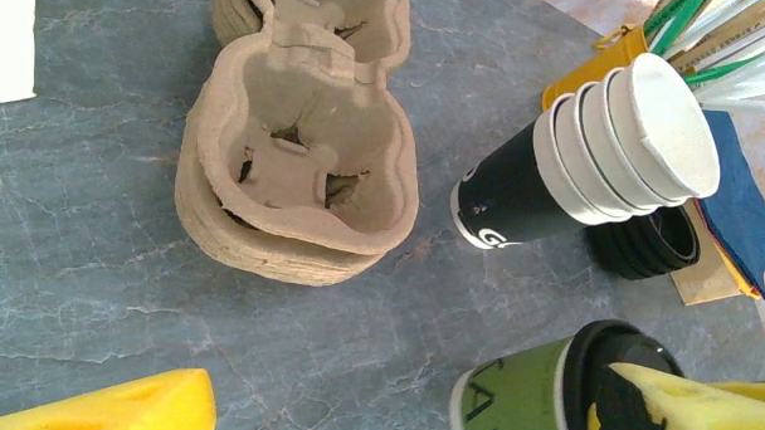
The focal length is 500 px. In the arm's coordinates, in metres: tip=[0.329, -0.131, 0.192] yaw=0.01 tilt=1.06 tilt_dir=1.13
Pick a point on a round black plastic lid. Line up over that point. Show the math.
Round black plastic lid: pixel (581, 377)
Spot straight below the gripper: (168, 424)
Gap right in the image ≈ 0.153 m
Gap up in the image ≈ 0.020 m
Image right, in the arm's axes = (cos(yaw), sin(yaw)) = (cos(0.01), sin(0.01)) = (1.000, 0.010)
Image up, in the arm's axes = (-sin(yaw), cos(yaw)) = (-0.010, 1.000)
Move = gap right × image right + gap up × image up = 0.153 × (1.000, 0.010) + 0.020 × (-0.010, 1.000) = (0.153, 0.022) m
Target = tip + move = (0.329, -0.131) + (0.153, 0.022) = (0.482, -0.109) m
Length of the move = √(0.153² + 0.022²) = 0.155 m
Lined up to begin with (within 0.02 m)? 0.155 ≥ 0.02, so no
